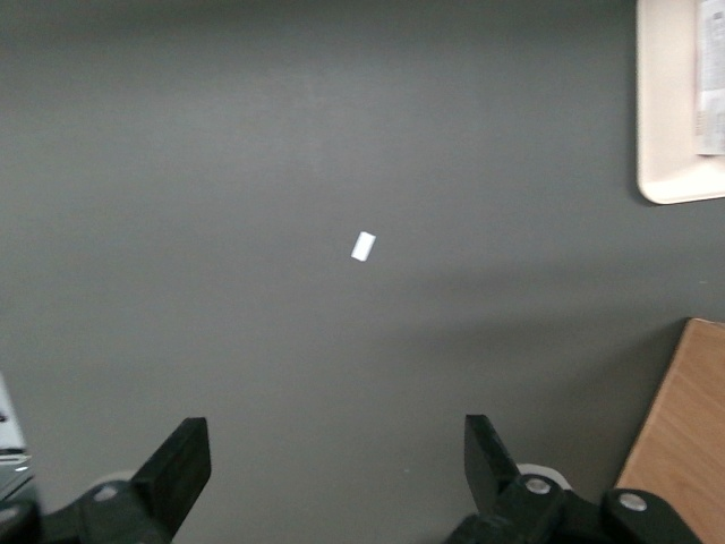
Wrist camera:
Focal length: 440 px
- distance from camera to the tray @ (668, 113)? No need to be exact. Spell it out.
- five hundred twenty-eight millimetres
- distance from camera to point (10, 277)? No need to be exact. Spell it out.
- six hundred forty-nine millimetres
- distance from camera to point (410, 436)? No need to be exact. Spell it out.
- six hundred forty-eight millimetres
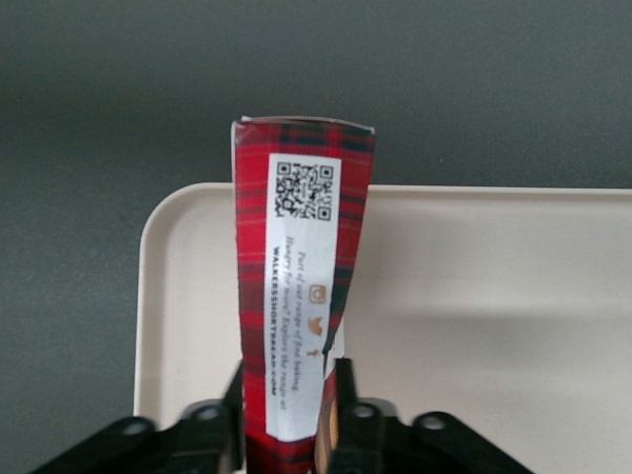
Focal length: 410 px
- distance from camera to point (564, 337)? No need to be exact. Spell it out.
- two hundred twenty-four millimetres
- distance from camera to the slim dark-red plaid carton @ (298, 292)? No need to be exact. Spell it out.
- one hundred sixteen millimetres
- distance from camera to point (232, 197)? No need to be exact. Spell it out.
- two hundred twenty-seven millimetres
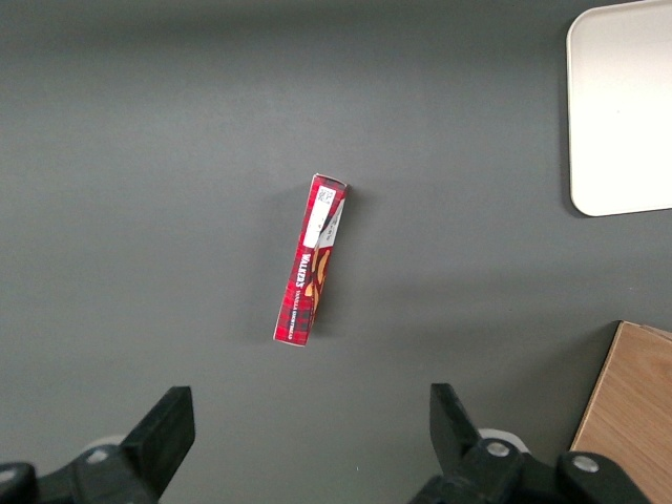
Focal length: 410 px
- distance from camera to the tray @ (622, 105)? No need to be exact. Spell it out.
- five hundred thirty-six millimetres
- distance from camera to the red cookie box @ (311, 261)? No need to be exact. Spell it out.
- five hundred one millimetres
- distance from camera to point (411, 481)? No need to be exact. Spell it out.
- six hundred thirty millimetres
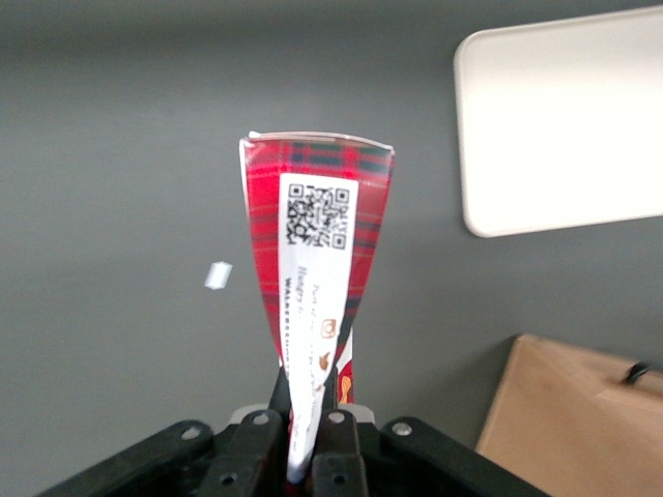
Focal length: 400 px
- distance from camera to the tray @ (559, 124)? No need to be exact. Spell it out.
- five hundred thirty-six millimetres
- distance from camera to the cabinet @ (565, 415)? No need to be exact. Spell it out.
- four hundred twenty-nine millimetres
- distance from camera to point (146, 28)? No need to be exact. Spell it out.
- five hundred six millimetres
